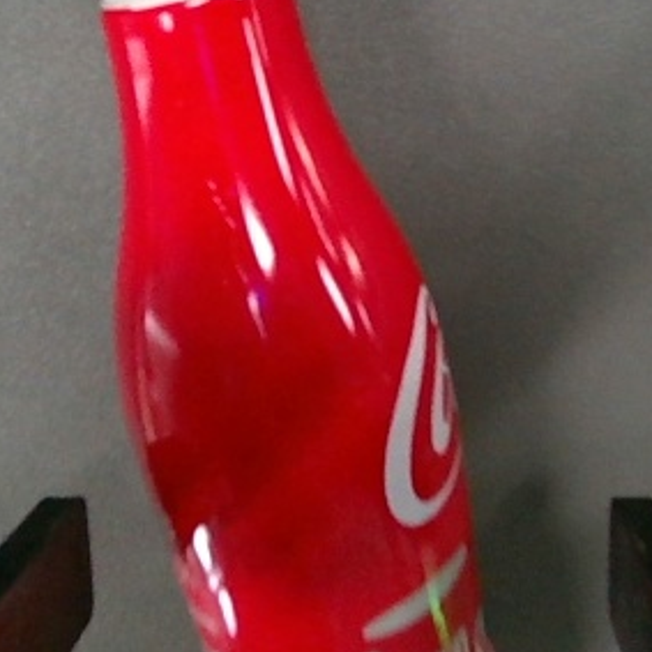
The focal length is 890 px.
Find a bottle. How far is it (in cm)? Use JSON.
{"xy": [270, 395], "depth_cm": 12.9}
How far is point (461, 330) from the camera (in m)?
0.166
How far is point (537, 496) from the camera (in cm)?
17.5
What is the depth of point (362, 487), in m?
0.133
